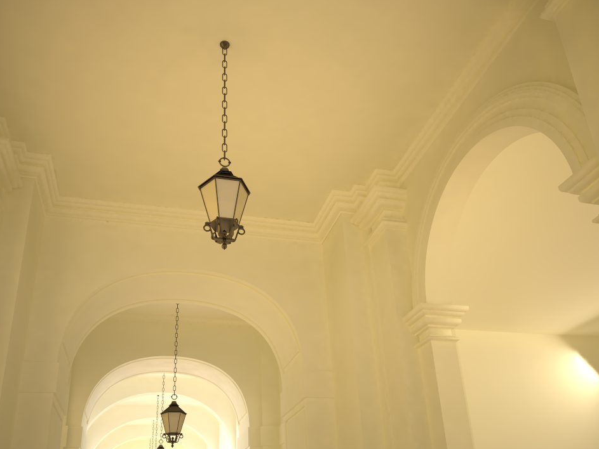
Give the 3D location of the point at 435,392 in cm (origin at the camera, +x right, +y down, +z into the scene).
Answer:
(168, 205, 663)

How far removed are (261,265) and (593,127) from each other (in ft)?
18.8

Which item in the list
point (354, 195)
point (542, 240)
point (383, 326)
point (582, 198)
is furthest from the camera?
point (542, 240)

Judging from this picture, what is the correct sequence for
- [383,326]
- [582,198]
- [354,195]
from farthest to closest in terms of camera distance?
[354,195], [383,326], [582,198]

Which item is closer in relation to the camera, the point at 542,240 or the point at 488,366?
the point at 542,240

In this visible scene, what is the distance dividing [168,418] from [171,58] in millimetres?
6602

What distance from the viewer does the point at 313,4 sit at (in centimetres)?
610

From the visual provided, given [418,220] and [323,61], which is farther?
[418,220]

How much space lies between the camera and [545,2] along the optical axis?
5.80 meters

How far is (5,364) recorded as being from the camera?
21.1 feet

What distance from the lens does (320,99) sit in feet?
23.7

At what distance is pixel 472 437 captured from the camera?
673cm

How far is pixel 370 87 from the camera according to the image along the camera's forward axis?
7.11 meters

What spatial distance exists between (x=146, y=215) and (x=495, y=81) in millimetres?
5466

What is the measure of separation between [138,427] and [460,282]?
17035 millimetres

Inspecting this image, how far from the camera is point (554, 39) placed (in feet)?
18.4

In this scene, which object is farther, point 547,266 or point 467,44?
point 547,266

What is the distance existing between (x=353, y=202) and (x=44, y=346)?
5.08m

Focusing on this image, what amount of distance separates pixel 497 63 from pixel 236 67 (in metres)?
2.91

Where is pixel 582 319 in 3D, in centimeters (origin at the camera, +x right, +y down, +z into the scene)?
(768, 258, 1488)

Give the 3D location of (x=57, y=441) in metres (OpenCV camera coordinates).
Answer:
(-3.61, 3.22, 7.89)

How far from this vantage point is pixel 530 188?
932cm

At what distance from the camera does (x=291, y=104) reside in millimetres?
7285
